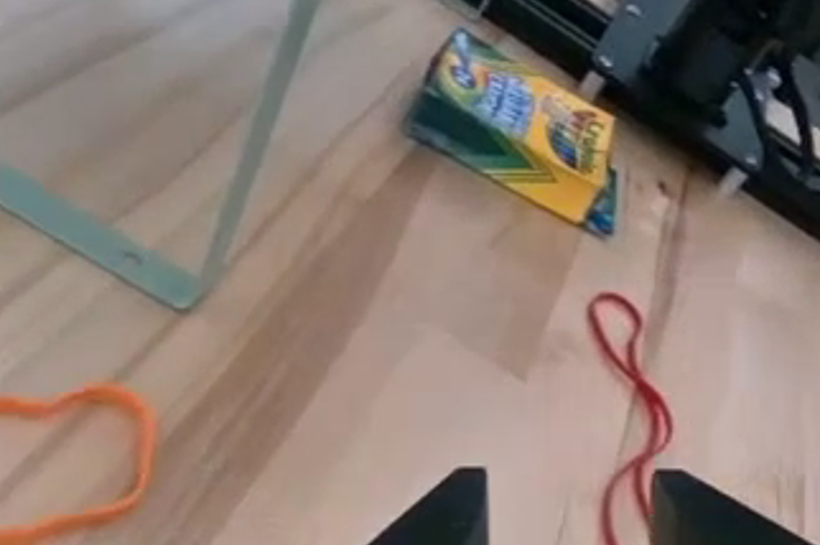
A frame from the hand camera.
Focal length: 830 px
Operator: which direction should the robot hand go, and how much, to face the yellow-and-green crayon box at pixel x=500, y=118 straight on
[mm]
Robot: Left 10 millimetres; up 33 millimetres
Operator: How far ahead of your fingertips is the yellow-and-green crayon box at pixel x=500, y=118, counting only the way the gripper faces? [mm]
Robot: 318 millimetres
